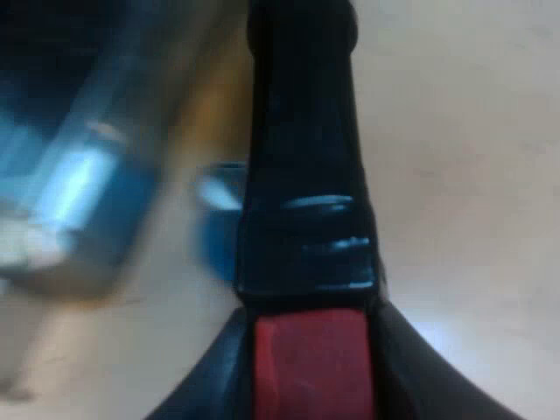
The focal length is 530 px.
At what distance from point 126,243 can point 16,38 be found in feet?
0.346

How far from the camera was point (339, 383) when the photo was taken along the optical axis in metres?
0.089

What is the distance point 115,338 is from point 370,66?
0.641 feet

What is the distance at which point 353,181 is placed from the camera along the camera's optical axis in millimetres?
102

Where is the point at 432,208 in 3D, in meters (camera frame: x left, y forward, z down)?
(-0.073, 0.266, -0.007)

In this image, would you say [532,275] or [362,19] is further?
[362,19]

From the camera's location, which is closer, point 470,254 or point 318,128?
point 318,128

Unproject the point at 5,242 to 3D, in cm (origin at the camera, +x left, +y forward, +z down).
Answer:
(11.2, 21.4, 0.8)

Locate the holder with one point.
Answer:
(306, 175)

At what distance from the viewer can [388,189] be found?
0.271 meters

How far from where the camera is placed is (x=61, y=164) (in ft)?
0.725

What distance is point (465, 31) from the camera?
30.0 cm

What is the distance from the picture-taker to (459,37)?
0.299m

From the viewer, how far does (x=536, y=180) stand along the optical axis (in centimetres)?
26.8

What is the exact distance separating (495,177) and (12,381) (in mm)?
248

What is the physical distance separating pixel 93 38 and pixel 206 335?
14.5 centimetres

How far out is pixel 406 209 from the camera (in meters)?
0.266

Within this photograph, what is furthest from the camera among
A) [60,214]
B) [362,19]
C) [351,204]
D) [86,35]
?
[362,19]
